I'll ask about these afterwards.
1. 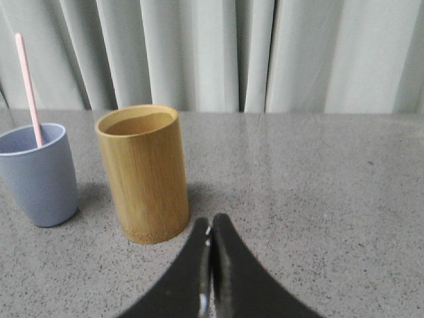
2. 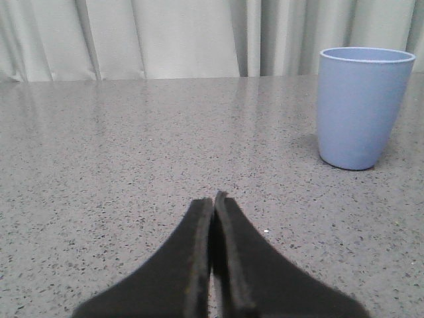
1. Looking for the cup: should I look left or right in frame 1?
Left.
